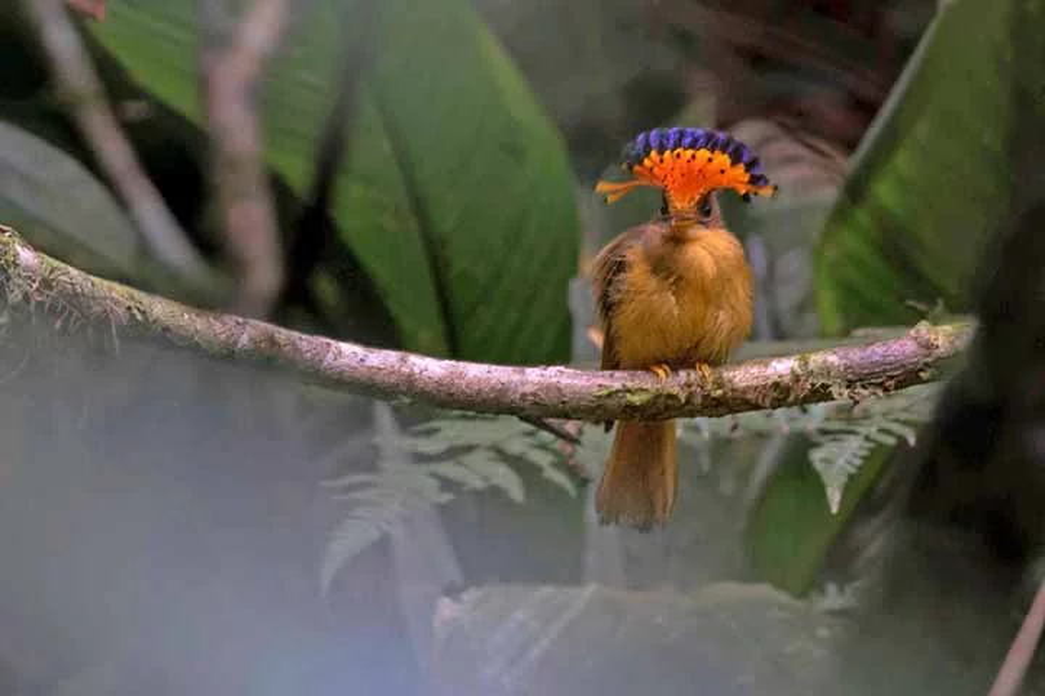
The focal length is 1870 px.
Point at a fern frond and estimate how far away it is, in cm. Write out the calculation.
Location: (437, 474)
Edge pixels: (333, 532), (547, 434)
Size in the image = √((547 − 333)² + (532 − 434)²) = 235 px
Real size ≈ 11.5 cm
Depth = focal length × real size / size in the image = 1870 × 11.5 / 235 = 91.5 cm
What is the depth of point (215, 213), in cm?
86.0
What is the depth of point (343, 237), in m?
0.922
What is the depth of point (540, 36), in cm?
97.7
